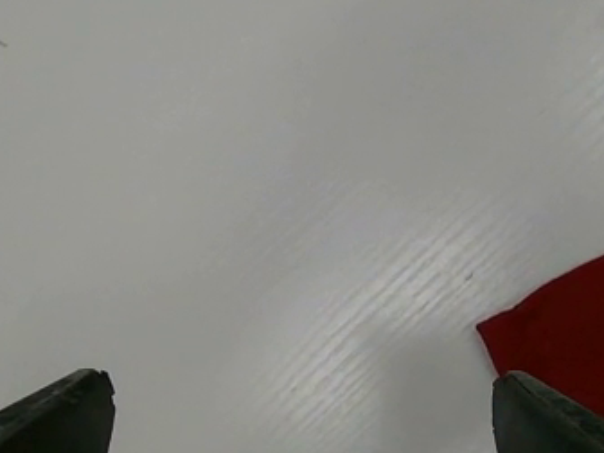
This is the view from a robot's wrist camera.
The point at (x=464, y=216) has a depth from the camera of 25.1 cm.
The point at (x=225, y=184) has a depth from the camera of 28.2 cm.
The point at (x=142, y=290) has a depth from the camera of 28.9 cm.
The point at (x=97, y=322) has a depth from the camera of 29.4 cm.
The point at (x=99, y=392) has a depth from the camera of 14.6 cm.
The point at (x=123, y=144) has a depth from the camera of 29.9 cm.
